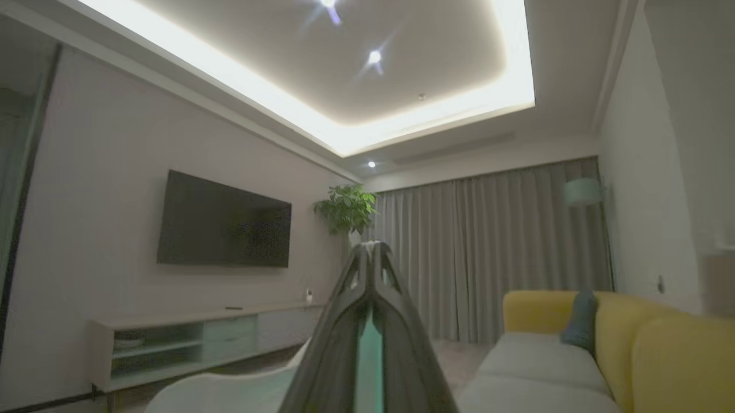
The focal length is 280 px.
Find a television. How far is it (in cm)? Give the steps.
Position in the image: (224, 220)
Opposite edges: (162, 216), (289, 233)
Size in the image = sqrt((289 - 162)**2 + (233 - 216)**2) = 128 px
Real size ~ 114.3 cm
Distance = focal length * real size / size in the image = 280 * 114.3 / 128 = 250.0 cm
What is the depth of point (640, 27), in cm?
142.6
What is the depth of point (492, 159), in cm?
350.6
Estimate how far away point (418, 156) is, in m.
3.828
